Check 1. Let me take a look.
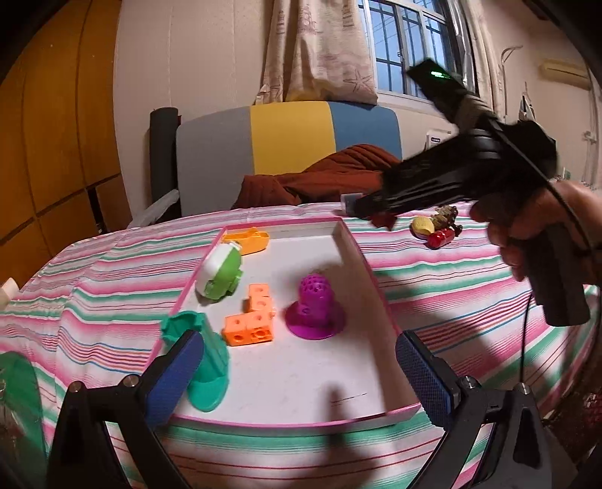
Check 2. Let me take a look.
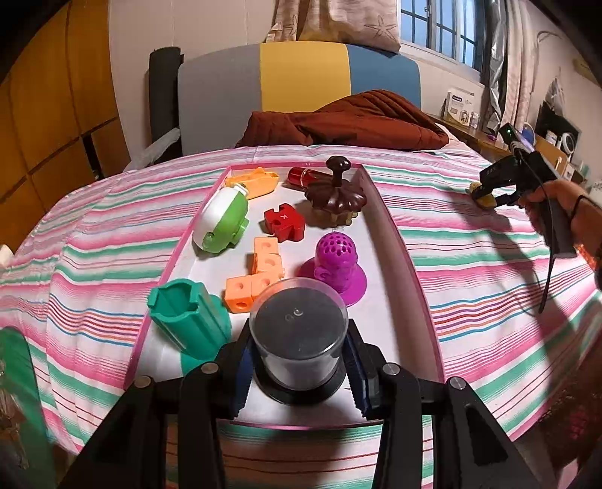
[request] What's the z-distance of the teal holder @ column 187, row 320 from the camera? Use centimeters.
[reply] 10.7 cm
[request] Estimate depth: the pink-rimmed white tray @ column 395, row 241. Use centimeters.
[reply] 18.6 cm
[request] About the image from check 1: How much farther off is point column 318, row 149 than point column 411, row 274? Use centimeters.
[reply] 69.8 cm
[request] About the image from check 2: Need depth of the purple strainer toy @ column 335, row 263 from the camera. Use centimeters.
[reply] 15.4 cm
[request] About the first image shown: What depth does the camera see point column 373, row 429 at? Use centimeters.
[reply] 11.7 cm
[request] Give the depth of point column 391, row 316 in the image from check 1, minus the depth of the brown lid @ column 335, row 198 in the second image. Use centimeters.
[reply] -4.5 cm
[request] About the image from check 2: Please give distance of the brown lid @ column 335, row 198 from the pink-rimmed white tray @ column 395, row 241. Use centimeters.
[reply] 7.0 cm
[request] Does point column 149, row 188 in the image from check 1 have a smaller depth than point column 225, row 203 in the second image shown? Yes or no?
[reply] no
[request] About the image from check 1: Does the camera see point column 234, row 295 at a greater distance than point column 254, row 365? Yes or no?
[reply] yes
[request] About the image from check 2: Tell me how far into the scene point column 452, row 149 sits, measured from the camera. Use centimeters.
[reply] 52.1 cm
